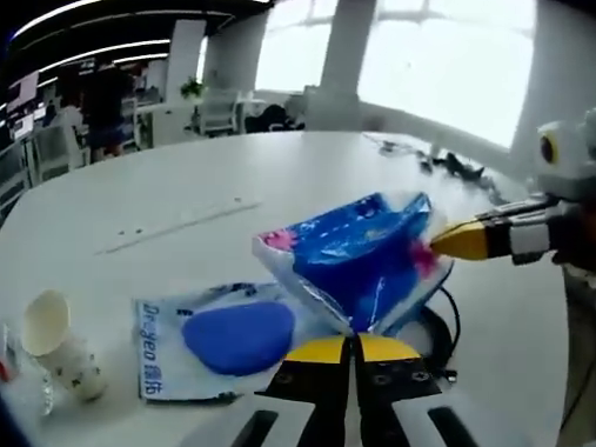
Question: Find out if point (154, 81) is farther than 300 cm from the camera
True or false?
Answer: True

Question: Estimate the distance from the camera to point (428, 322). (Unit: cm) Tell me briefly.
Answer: Around 24.0 cm.

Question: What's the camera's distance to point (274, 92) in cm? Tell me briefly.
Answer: About 346.4 cm from the camera.

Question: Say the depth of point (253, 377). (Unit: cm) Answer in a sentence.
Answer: It's about 17.9 cm away.

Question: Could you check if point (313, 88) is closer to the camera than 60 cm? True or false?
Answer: False

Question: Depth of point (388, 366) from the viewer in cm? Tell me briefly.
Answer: 7.4 cm or so.

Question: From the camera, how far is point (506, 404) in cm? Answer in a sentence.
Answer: I'd estimate 13.2 cm.

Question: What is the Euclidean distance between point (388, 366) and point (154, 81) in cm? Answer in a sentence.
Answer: It comes to 598.0 cm.

